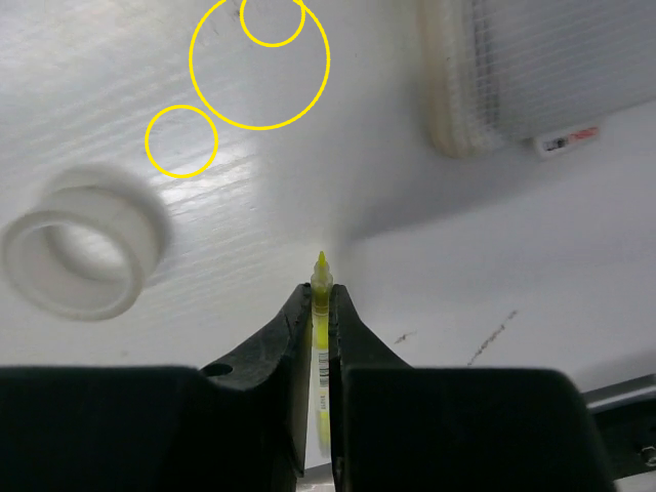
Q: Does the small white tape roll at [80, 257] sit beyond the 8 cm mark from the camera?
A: yes
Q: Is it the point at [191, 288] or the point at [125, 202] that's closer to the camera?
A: point at [125, 202]
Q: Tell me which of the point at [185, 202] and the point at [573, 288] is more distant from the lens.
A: point at [573, 288]
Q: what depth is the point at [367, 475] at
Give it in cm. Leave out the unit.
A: 3
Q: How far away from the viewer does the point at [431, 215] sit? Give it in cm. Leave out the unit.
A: 16
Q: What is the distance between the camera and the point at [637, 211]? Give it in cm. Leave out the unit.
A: 17
